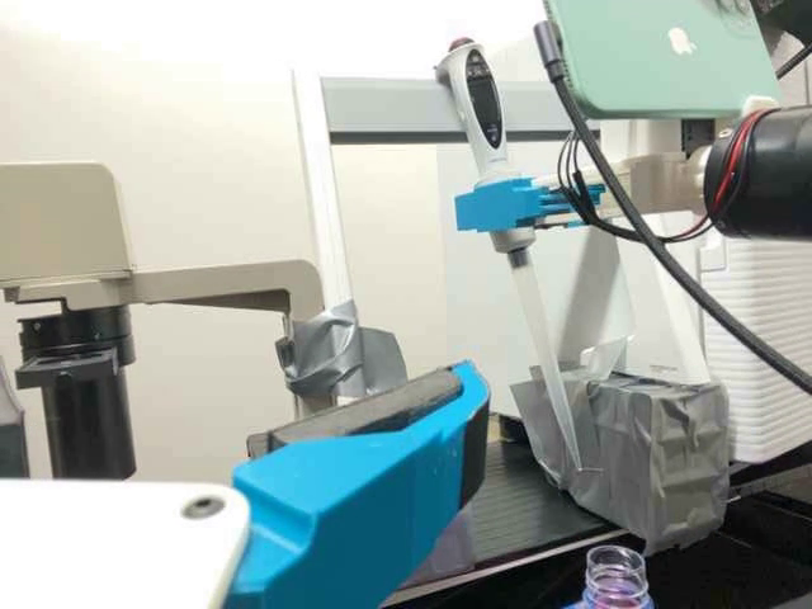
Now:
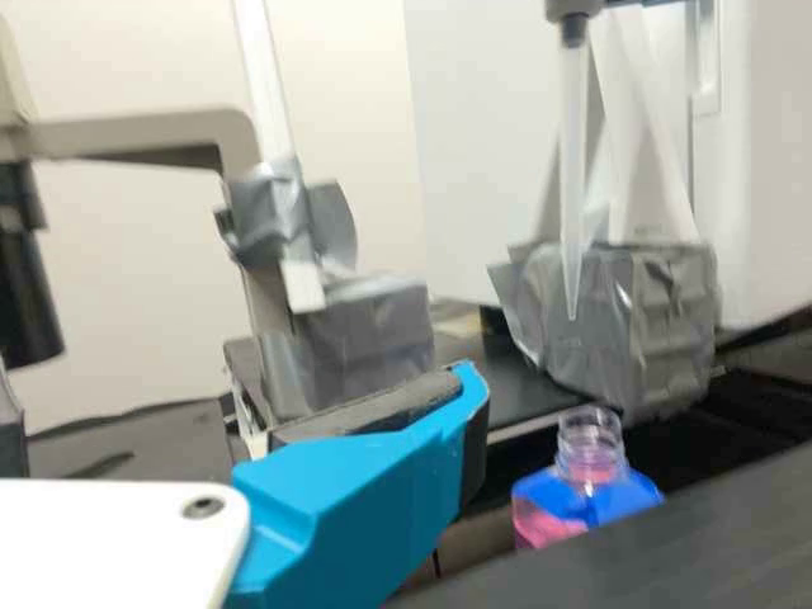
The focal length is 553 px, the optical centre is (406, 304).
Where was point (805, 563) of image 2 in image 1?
out of view
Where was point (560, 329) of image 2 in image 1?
[581, 454]
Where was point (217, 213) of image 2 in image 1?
[279, 345]
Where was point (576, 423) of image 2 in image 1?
[603, 562]
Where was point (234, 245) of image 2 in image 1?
[292, 375]
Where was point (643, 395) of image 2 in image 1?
[664, 528]
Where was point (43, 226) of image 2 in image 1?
[132, 361]
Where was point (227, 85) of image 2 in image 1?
[269, 196]
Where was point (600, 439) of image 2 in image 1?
[626, 578]
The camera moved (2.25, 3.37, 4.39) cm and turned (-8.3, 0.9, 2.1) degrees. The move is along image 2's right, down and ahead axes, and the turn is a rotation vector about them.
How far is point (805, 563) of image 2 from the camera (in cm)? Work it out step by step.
Same point in image 1: out of view, so can't triangulate
Depth by eye: about 23.7 cm
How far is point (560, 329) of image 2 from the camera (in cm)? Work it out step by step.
Same point in image 1: (581, 454)
Lens distortion: small
Without the rotation = (581, 454) rotated by (8.3, -0.9, -2.1) degrees = (571, 364)
Shift in y = 364 - 329 = 35 px
Pixels from centre = 364 - 304 = 60 px
Depth = (focal length * move down - pixels from centre * move ahead) / shift = (553 * 3.37 - 60 * 4.39) / 35 = (1863.61 - 263.4) / 35 = 1600.21 / 35 = 45.7 cm
